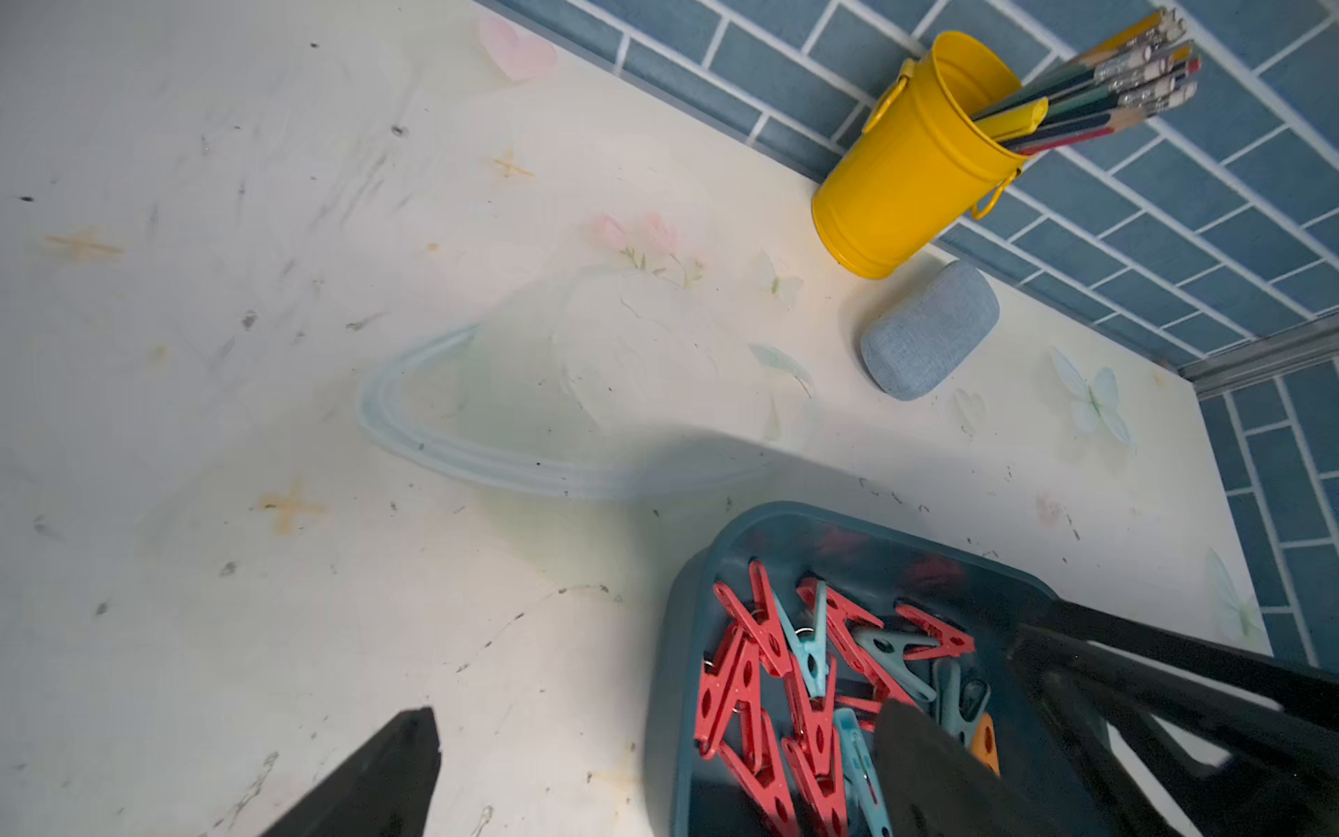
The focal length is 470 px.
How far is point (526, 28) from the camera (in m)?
0.34
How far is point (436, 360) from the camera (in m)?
0.24
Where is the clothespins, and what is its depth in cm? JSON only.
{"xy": [769, 648], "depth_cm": 25.0}
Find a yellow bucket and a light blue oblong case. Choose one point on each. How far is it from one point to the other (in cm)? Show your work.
Yellow bucket: pixel (905, 182), depth ≈ 31.3 cm
Light blue oblong case: pixel (932, 330), depth ≈ 33.8 cm
Offset across the image ≈ 9.3 cm
Depth offset = 33.8 - 31.3 = 2.5 cm
Distance = √(offset across the image² + depth offset²) = √(9.3² + 2.5²) = 9.6 cm
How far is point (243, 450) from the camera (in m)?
0.20
